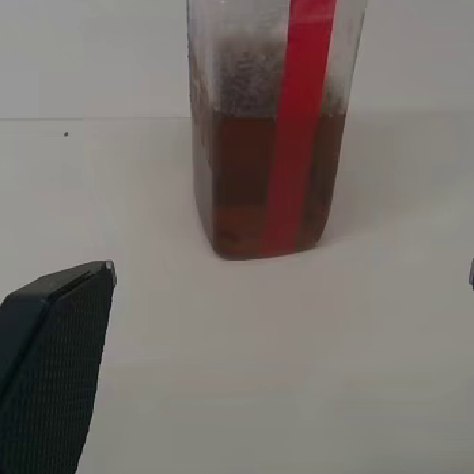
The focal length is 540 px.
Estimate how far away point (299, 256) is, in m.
0.190
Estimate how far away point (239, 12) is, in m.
0.138
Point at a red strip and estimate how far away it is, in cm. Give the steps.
Position in the image: (298, 151)
Edge pixels: (282, 75), (323, 78)
Size in the image = √((323 − 282)² + (78 − 75)²) = 41 px
Actual size ≈ 1.2 cm
Depth = focal length × actual size ÷ size in the image = 540 × 1.2 ÷ 41 = 15.8 cm
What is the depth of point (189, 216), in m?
0.201
